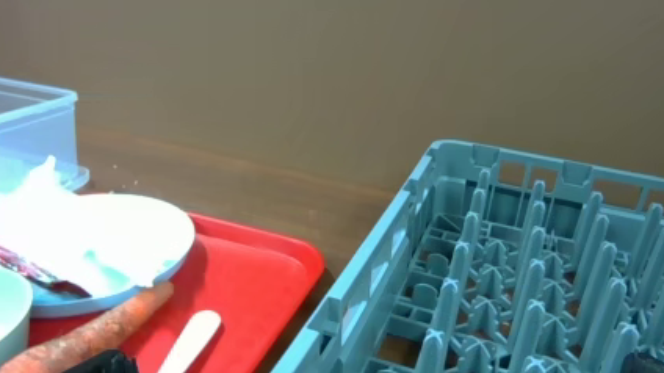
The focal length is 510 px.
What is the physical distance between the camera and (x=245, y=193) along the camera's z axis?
0.62 meters

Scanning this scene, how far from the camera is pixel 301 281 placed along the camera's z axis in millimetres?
453

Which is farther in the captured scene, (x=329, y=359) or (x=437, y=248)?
(x=437, y=248)

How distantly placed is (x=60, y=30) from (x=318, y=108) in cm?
41.1

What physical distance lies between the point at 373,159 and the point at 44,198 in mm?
357

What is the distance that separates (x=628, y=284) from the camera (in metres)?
0.45

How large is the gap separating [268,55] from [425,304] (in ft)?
1.28

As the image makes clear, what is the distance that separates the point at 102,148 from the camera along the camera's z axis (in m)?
0.73

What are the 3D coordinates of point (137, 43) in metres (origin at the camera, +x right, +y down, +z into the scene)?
(-0.266, -0.197, 0.722)

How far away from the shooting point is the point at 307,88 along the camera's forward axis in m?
0.65

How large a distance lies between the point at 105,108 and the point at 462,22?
0.54m

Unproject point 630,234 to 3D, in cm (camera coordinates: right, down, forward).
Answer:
(29.7, 4.8, 48.0)

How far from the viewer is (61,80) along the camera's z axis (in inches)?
31.46

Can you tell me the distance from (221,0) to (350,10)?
0.17 m

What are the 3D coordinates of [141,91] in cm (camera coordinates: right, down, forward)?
(-26.9, -13.5, 74.9)

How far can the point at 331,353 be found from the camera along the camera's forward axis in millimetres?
273

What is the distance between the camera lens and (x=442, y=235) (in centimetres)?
52.1

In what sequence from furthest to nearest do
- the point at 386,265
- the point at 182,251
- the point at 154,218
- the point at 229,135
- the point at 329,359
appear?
the point at 229,135
the point at 154,218
the point at 182,251
the point at 386,265
the point at 329,359

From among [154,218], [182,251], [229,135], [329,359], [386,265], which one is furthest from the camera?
[229,135]

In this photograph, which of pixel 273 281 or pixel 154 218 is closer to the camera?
pixel 273 281

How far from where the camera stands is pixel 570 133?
1.784ft

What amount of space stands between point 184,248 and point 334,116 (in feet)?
0.91

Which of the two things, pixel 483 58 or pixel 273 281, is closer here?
pixel 273 281
